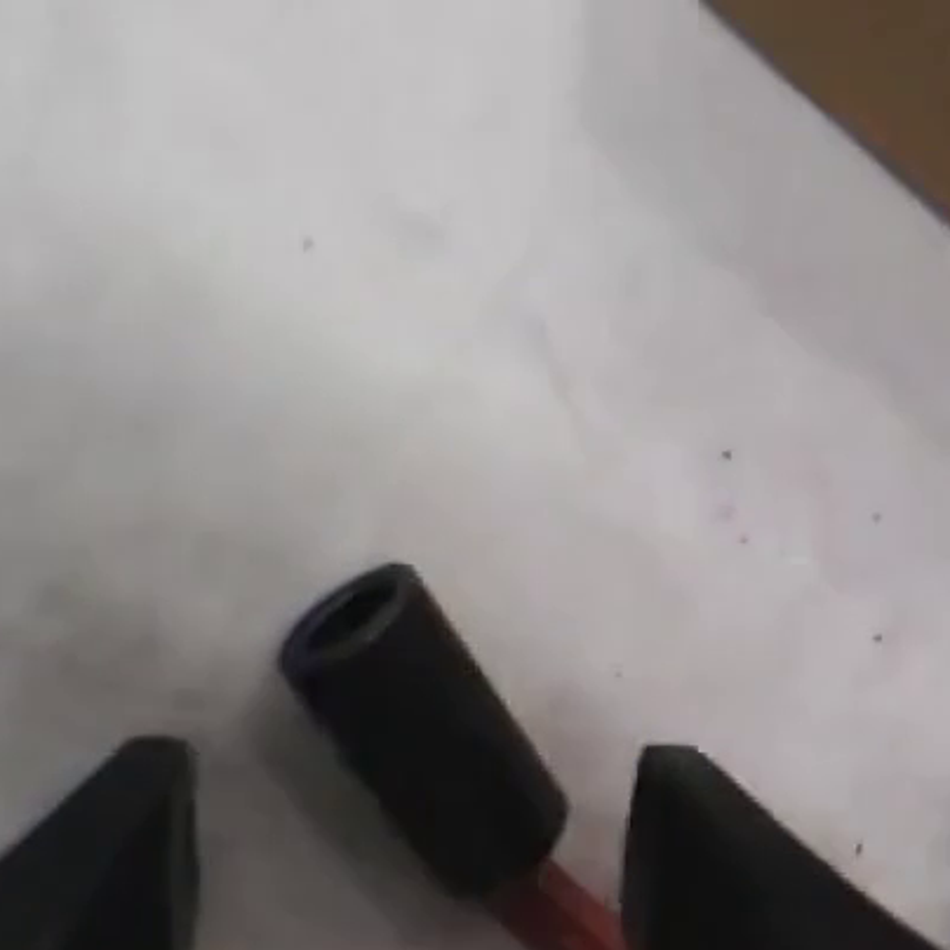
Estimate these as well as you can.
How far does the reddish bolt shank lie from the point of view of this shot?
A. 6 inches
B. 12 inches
A

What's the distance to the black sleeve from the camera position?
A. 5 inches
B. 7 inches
A

